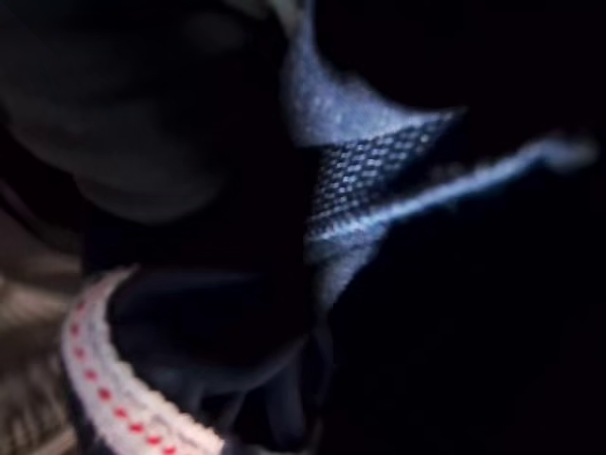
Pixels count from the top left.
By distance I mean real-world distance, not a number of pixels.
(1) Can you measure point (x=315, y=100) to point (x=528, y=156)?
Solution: 1.8 inches
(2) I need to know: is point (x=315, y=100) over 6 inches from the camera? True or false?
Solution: false
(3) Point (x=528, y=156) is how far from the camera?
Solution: 2.4 inches
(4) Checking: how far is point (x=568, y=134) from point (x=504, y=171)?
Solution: 0.9 inches
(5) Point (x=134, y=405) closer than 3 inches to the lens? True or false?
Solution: true
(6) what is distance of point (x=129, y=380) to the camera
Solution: 1.9 inches
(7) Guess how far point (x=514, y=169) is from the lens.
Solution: 2.4 inches
